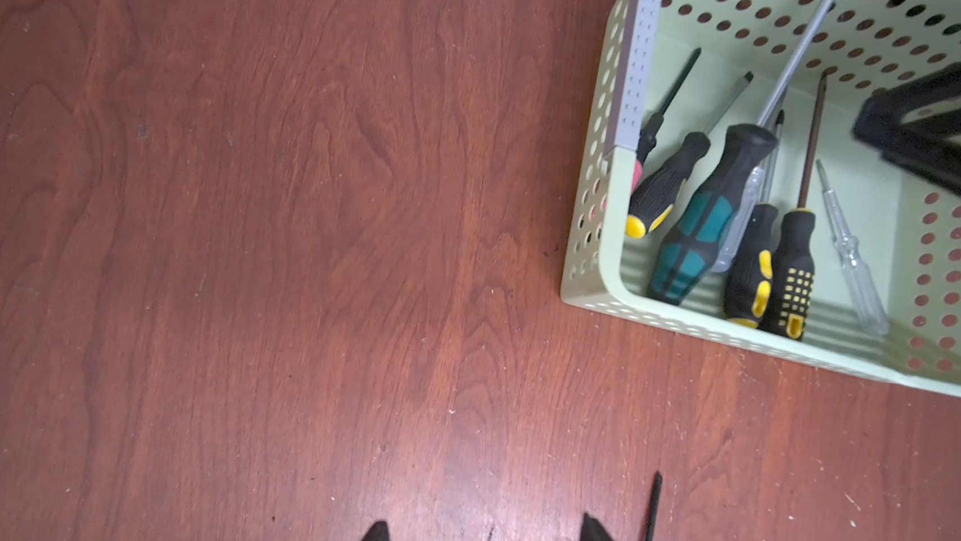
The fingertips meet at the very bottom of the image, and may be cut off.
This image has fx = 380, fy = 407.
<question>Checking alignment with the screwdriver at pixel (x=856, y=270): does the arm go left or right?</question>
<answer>right</answer>
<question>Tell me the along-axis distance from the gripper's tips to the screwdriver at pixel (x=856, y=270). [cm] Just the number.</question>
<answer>21</answer>
